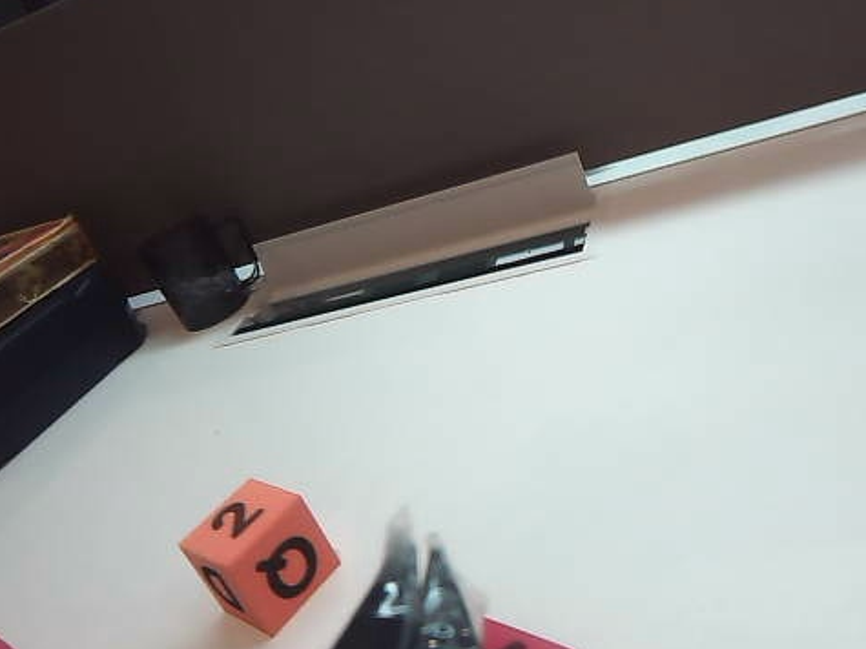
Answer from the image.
### How wide is the orange block, for grasping purposes in millimeters? Return JSON.
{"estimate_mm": 70}

### what is distance of the orange block to the camera
Give it in millimeters. Return JSON.
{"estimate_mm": 427}

